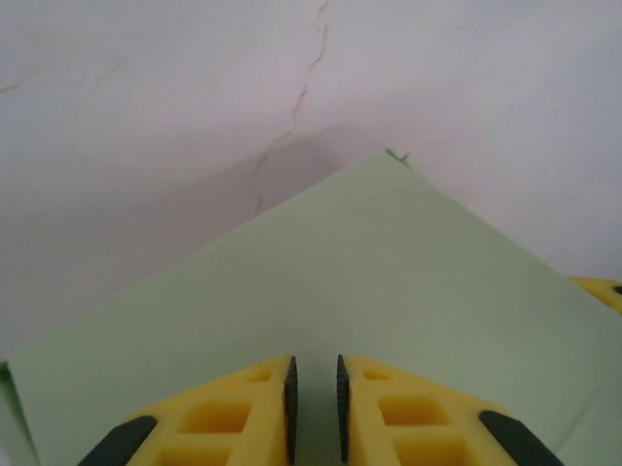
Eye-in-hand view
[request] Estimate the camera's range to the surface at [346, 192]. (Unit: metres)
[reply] That's 0.143 metres.
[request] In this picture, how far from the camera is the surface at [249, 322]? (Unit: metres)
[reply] Roughly 0.111 metres from the viewpoint.
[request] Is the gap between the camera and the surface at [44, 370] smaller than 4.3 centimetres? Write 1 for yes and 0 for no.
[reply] 0
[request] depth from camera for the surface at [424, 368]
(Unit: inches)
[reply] It's roughly 4.2 inches from the lens.
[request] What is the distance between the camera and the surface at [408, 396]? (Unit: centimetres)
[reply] Looks like 7.1 centimetres.
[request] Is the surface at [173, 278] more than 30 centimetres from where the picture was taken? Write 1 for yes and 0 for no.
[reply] 0
